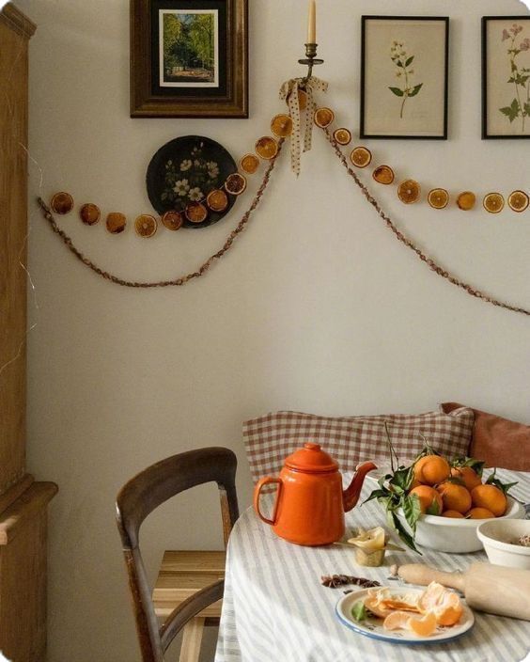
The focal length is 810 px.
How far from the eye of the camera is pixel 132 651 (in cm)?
264

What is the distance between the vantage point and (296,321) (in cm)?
260

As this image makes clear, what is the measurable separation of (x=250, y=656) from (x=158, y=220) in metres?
1.54

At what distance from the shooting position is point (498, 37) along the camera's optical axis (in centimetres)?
254

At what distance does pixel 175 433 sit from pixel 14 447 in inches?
19.5

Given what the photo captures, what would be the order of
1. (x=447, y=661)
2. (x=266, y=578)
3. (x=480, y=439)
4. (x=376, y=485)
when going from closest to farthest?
1. (x=447, y=661)
2. (x=266, y=578)
3. (x=376, y=485)
4. (x=480, y=439)

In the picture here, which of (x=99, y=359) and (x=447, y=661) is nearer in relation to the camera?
(x=447, y=661)

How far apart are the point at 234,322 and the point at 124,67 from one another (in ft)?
2.84

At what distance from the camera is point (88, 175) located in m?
2.56

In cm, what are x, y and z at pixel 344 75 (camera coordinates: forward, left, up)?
(255, -25, 80)

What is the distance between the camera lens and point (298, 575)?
4.54 ft

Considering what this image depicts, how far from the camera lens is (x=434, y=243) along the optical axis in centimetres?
259

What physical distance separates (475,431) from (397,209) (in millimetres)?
732

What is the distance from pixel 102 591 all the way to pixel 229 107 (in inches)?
62.7

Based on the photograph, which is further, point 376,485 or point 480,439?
point 480,439

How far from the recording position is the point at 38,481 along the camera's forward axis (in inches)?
102

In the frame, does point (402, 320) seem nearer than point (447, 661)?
No

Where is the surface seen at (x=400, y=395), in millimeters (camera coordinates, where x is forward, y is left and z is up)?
(2609, -435, -206)

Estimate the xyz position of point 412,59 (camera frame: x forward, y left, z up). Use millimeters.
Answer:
(2555, -461, 851)

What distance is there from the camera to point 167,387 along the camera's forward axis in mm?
2604

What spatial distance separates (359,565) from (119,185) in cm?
155

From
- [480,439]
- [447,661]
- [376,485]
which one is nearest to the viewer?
[447,661]

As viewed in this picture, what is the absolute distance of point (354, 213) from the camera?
2578mm
